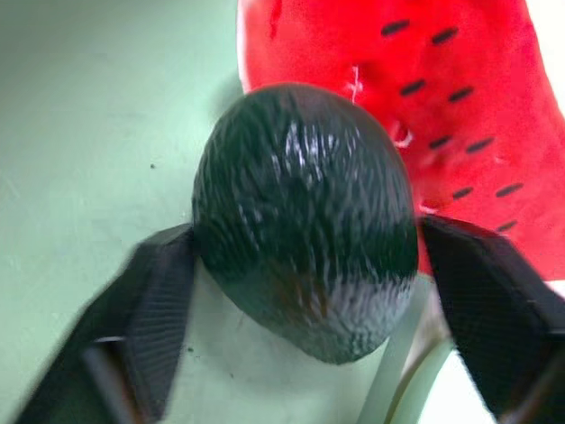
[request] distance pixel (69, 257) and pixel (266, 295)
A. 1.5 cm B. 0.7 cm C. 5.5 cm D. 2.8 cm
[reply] C. 5.5 cm
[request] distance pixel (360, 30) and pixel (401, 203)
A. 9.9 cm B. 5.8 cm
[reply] B. 5.8 cm
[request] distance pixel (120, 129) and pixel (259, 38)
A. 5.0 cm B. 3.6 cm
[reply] A. 5.0 cm
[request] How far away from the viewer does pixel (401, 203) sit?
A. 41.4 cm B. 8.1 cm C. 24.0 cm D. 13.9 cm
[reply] B. 8.1 cm
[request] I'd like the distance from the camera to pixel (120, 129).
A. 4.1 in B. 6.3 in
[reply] A. 4.1 in
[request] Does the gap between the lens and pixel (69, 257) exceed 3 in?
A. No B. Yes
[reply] B. Yes
